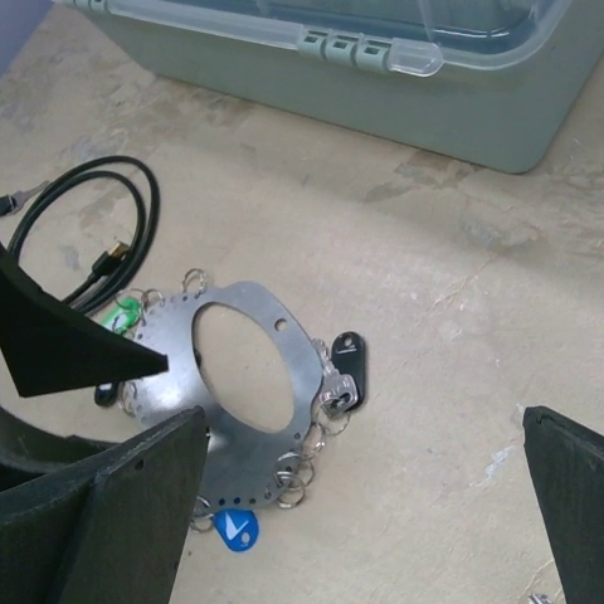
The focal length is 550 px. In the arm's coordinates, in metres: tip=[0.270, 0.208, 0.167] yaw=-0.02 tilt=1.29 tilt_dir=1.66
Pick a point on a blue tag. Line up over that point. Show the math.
Blue tag: pixel (234, 521)
Where the gripper would land: (475, 484)
Error right in the picture ≈ -0.139 m
Error up in the picture ≈ -0.014 m
Picture right, in the arm's axes = (cos(yaw), sin(yaw)) = (cos(-0.02), sin(-0.02)) = (1.000, -0.020)
Picture up, in the arm's axes = (-sin(yaw), cos(yaw)) = (0.020, 1.000)
Move = error right × picture right + error up × picture up = -0.139 × (1.000, -0.020) + (-0.014) × (0.020, 1.000) = (-0.139, -0.011) m
Target = tip + move = (0.270, 0.208) + (-0.139, -0.011) = (0.131, 0.197) m
Length of the move = √((-0.139)² + (-0.011)²) = 0.139 m
Lined up before moving (within 0.02 m)? 0.139 ≥ 0.02, so no
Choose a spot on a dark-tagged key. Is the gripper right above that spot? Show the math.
Dark-tagged key: pixel (349, 345)
Where the gripper would land: (475, 484)
Error right in the picture ≈ -0.069 m
Error up in the picture ≈ 0.084 m
Picture right, in the arm's axes = (cos(yaw), sin(yaw)) = (cos(-0.02), sin(-0.02)) = (1.000, -0.020)
Picture up, in the arm's axes = (-sin(yaw), cos(yaw)) = (0.020, 1.000)
Move = error right × picture right + error up × picture up = -0.069 × (1.000, -0.020) + 0.084 × (0.020, 1.000) = (-0.067, 0.085) m
Target = tip + move = (0.270, 0.208) + (-0.067, 0.085) = (0.203, 0.293) m
Length of the move = √((-0.067)² + 0.085²) = 0.108 m
Lined up (within 0.02 m)? 0.108 ≥ 0.02, so no
